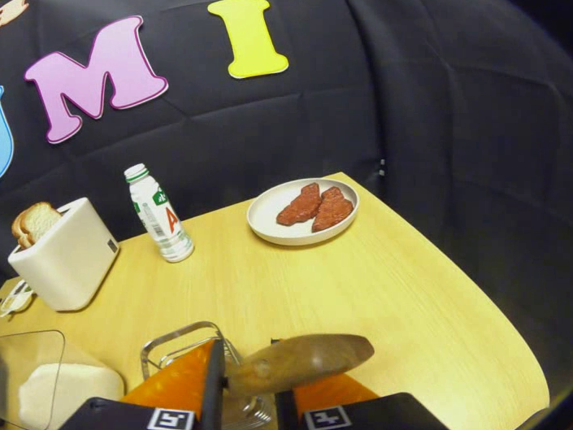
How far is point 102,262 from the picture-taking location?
1.452 feet

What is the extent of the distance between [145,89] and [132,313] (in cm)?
58.5

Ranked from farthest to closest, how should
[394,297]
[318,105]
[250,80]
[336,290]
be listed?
[318,105]
[250,80]
[336,290]
[394,297]

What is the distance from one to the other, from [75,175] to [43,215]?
25.3 centimetres

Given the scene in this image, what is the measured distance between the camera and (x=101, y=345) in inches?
10.88

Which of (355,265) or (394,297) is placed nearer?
(394,297)

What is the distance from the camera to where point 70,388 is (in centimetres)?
12.0

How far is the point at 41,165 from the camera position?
0.47 m

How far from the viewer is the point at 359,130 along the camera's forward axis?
77.2cm

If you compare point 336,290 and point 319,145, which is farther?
point 319,145

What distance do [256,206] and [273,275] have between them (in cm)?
20.1

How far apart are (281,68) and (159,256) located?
2.044 feet

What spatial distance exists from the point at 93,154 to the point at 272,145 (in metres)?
0.50

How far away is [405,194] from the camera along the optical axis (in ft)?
2.64

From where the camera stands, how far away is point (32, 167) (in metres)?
0.45

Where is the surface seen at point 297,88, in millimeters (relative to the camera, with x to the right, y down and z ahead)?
(43, -400, 650)

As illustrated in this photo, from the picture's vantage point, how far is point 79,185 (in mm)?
545

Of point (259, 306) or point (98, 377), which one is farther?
point (259, 306)

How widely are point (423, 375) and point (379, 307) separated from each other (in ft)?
0.36

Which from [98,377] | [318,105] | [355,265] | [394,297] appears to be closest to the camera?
[98,377]

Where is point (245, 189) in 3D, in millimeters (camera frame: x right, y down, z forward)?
(-117, -82, 733)

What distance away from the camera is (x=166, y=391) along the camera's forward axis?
0.07 m

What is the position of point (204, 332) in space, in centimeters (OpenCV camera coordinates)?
(-10.1, 17.1, 29.1)
